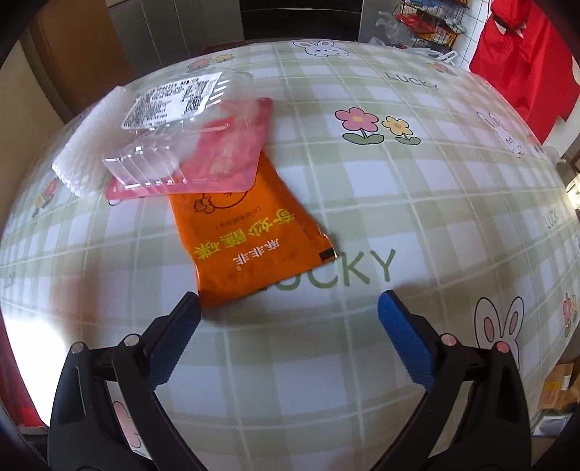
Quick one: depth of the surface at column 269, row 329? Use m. around 0.109 m
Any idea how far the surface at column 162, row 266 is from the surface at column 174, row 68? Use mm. around 350 mm
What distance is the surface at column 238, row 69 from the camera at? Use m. around 0.233 m
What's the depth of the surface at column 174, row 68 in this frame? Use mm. around 263 mm
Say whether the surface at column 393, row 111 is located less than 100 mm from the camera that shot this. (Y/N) N
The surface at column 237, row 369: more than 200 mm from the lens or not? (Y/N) N
